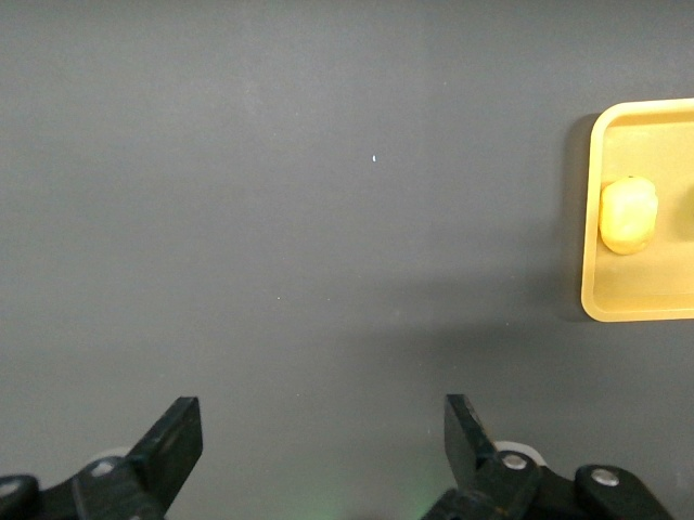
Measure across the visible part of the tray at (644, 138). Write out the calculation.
Actual span ≈ 26.4 cm
Edge pixels: (637, 102), (637, 320)
Span in pixels = 320 − 102 = 218 px
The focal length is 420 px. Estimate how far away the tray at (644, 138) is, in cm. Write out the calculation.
Depth = focal length × actual span ÷ span in pixels = 420 × 26.4 ÷ 218 = 50.9 cm
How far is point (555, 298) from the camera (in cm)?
55.4
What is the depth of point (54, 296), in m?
0.577
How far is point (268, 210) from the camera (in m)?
0.542
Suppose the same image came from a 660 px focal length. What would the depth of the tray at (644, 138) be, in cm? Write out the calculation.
Depth = focal length × actual span ÷ span in pixels = 660 × 26.4 ÷ 218 = 79.9 cm
